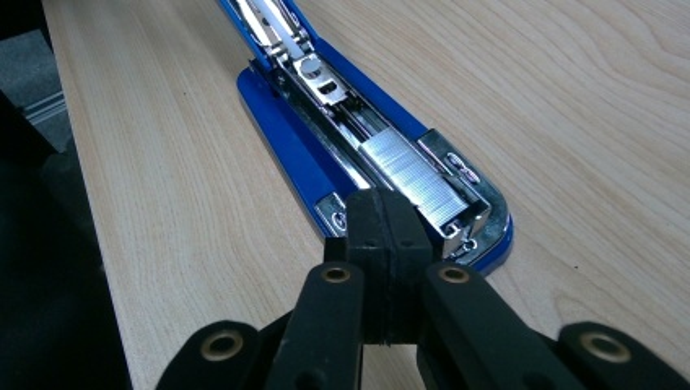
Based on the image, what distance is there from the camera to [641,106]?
14.2 cm

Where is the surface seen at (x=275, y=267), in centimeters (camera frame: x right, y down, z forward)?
(-2.5, 2.7, 12.9)

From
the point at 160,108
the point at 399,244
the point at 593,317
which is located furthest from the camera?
the point at 160,108

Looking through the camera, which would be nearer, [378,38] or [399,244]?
[399,244]

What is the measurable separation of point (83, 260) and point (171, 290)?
0.099 metres

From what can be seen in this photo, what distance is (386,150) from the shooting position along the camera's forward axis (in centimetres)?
10.9

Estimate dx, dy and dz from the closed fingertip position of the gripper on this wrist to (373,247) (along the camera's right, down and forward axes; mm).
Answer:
(-3, 5, -37)

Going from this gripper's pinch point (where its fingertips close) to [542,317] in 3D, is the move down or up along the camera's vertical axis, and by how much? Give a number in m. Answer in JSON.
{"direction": "down", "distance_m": 0.032}

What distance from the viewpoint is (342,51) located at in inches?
7.07

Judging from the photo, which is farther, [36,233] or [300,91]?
[36,233]

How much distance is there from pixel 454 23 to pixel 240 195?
13.6 cm

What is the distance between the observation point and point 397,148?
10.9 centimetres

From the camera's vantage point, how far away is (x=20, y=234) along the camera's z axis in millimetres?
179

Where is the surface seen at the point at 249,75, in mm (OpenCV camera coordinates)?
(-43, -54, 161)

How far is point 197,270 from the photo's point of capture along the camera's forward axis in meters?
0.133

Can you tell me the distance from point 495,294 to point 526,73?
13.1 cm

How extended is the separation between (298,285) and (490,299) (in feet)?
0.253

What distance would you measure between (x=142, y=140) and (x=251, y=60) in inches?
2.59

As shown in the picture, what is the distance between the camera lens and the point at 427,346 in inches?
2.83

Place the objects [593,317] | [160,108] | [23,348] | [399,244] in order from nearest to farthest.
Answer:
[399,244]
[593,317]
[23,348]
[160,108]

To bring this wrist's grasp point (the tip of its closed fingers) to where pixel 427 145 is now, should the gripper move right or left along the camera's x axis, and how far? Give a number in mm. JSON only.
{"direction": "right", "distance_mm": 21}

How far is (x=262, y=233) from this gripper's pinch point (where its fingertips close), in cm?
4.8

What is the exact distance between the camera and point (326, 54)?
16.2 centimetres

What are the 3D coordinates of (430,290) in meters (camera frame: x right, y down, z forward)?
(0.016, 0.018, 0.067)

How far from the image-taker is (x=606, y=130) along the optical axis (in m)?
0.139

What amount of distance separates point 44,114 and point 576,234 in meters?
1.494
